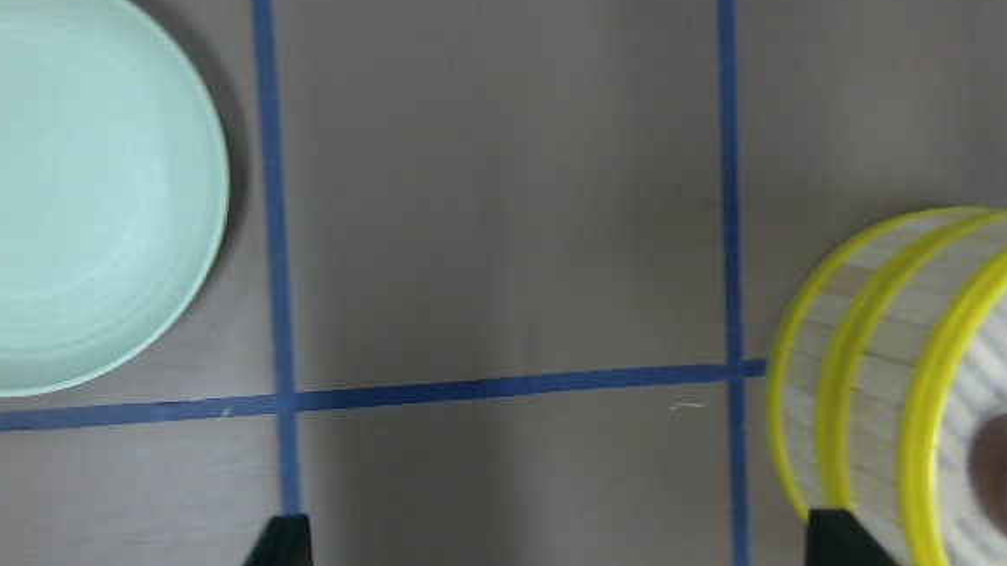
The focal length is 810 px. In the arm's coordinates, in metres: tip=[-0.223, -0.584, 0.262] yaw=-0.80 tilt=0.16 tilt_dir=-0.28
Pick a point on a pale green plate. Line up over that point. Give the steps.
Pale green plate: pixel (79, 173)
Where the gripper would land: (444, 338)
Error right in the picture ≈ -0.177 m
Error up in the picture ≈ 0.087 m
Picture right, in the arm's axes = (cos(yaw), sin(yaw)) = (cos(-0.80), sin(-0.80)) = (0.697, -0.717)
Picture up, in the arm's axes = (-sin(yaw), cos(yaw)) = (0.717, 0.697)
Move = error right · picture right + error up · picture up = -0.177 · (0.697, -0.717) + 0.087 · (0.717, 0.697) = (-0.061, 0.188) m
Goal = tip + move = (-0.223, -0.584) + (-0.061, 0.188) = (-0.284, -0.396) m
Length of the move = √((-0.061)² + 0.188²) = 0.198 m
Lined up before moving (within 0.02 m)? 0.198 ≥ 0.02, so no
